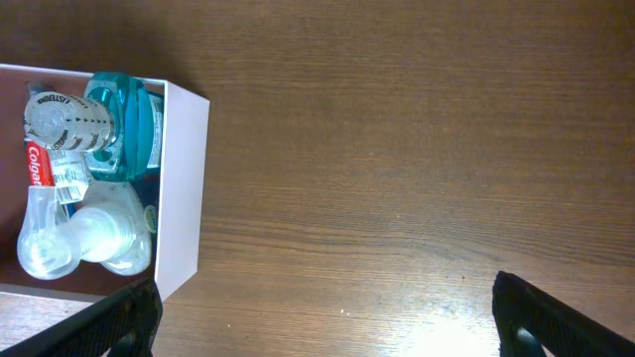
* **nearer to lens (the point at (563,135) / the point at (530,312)):** point at (530,312)
* **the point at (444,83) depth (from camera) (centimetres):** 33.5
* **the point at (309,67) distance from lens (centimetres):** 33.9
* **the point at (347,222) / the point at (309,67) distance (centimetres):** 17.0
* **the point at (461,38) distance from viewpoint (centimetres):** 33.2
* **the point at (143,19) z distance from camera (centimetres):** 34.2
